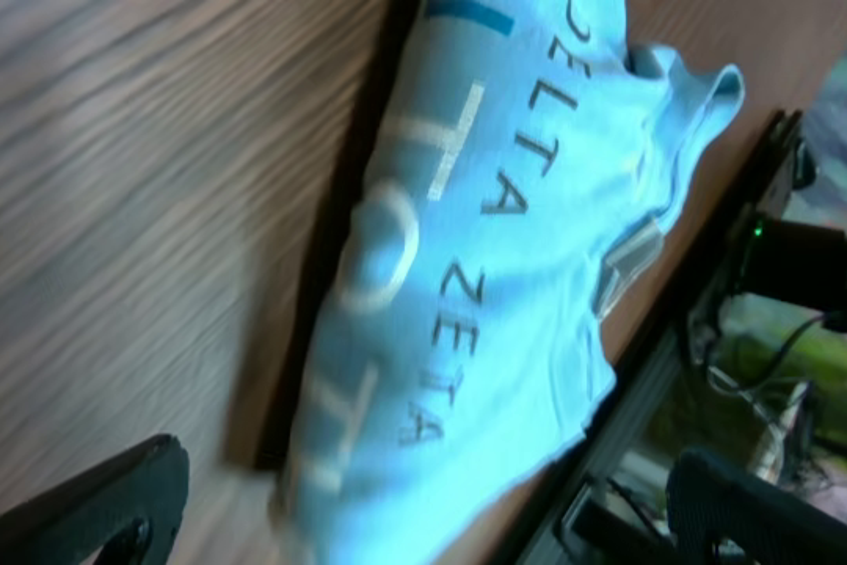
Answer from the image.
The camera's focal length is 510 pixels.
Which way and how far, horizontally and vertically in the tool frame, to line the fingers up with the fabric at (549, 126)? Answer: right by 3.6cm; up by 4.8cm
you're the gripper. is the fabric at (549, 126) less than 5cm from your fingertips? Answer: no
